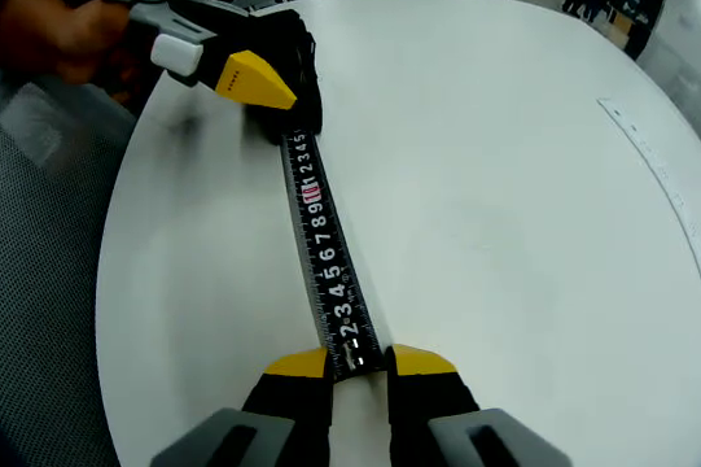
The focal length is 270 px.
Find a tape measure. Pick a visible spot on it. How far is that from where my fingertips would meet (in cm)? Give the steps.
Where the fingertips would meet: pixel (370, 344), depth ≈ 12.5 cm
Tape measure: pixel (338, 305), depth ≈ 12.4 cm
Ahead = object depth − fingertip depth = 12.4 − 12.5 = -0.1 cm
Right of the fingertips ≈ -1.5 cm
Down from the fingertips ≈ -2.1 cm
Straight-line distance = √(ahead² + right² + down²) = √((-0.1)² + (-1.5)² + (-2.1)²) = 2.6 cm
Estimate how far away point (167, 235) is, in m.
0.162
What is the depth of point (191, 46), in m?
0.111
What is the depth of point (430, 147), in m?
0.193
